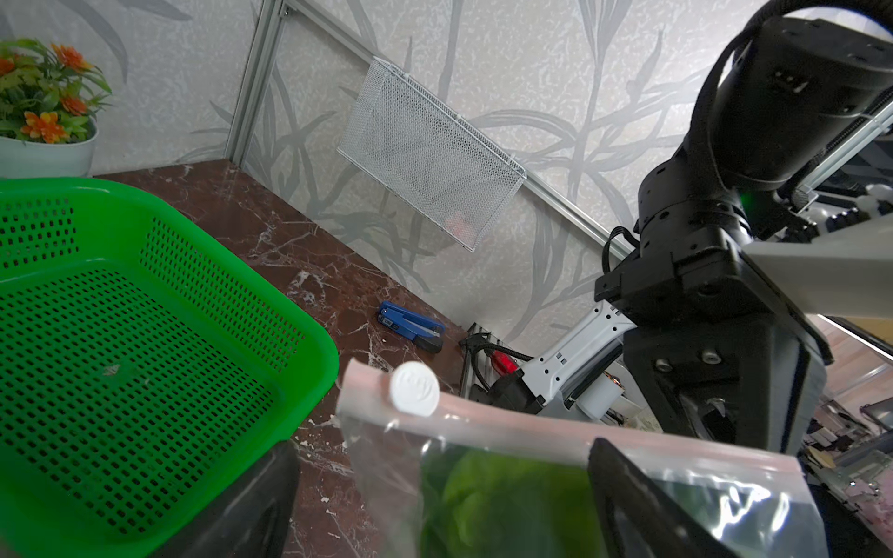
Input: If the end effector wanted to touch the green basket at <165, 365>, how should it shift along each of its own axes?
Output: Left 32.7 cm, down 16.4 cm, forward 22.2 cm.
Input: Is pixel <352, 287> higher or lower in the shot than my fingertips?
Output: Higher.
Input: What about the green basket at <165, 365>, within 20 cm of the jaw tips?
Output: No.
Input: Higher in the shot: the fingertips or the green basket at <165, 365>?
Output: The green basket at <165, 365>.
